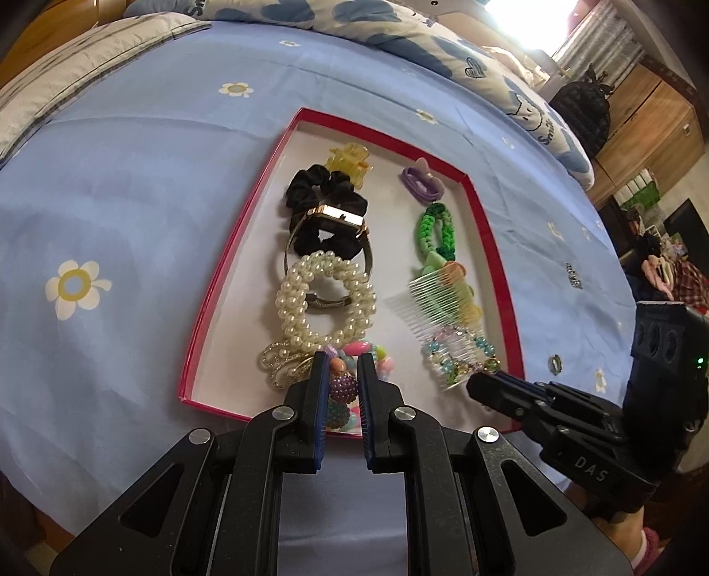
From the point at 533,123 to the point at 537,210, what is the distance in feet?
2.05

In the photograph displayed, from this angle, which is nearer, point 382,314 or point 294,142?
point 382,314

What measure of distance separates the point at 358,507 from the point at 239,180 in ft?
0.78

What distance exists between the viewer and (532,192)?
437 mm

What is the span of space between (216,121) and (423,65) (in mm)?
721

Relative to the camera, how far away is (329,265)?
6.13 inches

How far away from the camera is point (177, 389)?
0.11 m

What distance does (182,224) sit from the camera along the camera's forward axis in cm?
15.8

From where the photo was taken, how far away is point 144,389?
0.337 feet

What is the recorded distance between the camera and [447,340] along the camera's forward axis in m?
0.17

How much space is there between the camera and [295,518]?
0.10 metres

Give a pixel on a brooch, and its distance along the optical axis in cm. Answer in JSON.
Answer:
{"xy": [283, 367], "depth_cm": 13.3}

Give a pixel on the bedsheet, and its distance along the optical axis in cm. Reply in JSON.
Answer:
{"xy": [133, 177], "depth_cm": 15.9}

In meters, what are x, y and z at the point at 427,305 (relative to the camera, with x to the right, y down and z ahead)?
(0.062, 0.010, 0.191)

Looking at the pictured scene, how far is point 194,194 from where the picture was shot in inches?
6.79

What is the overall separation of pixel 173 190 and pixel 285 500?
0.21m

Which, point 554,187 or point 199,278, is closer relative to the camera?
point 199,278

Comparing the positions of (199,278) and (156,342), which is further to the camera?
(199,278)

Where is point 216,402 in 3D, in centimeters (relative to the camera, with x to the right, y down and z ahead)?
(-6.2, 5.5, 11.7)
